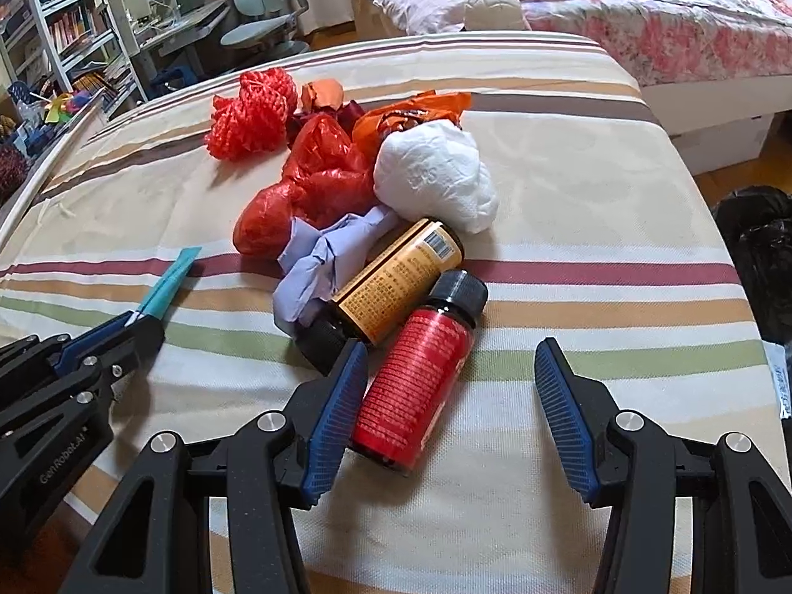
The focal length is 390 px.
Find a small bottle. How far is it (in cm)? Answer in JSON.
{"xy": [407, 394], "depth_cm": 10.6}
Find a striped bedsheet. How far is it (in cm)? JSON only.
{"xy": [470, 558], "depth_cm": 8.7}
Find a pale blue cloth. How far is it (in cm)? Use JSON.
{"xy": [317, 262], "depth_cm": 12.6}
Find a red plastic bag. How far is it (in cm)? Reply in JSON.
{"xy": [327, 182], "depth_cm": 15.9}
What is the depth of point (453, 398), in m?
0.123
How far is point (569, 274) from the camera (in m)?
0.152
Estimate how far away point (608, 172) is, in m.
0.193
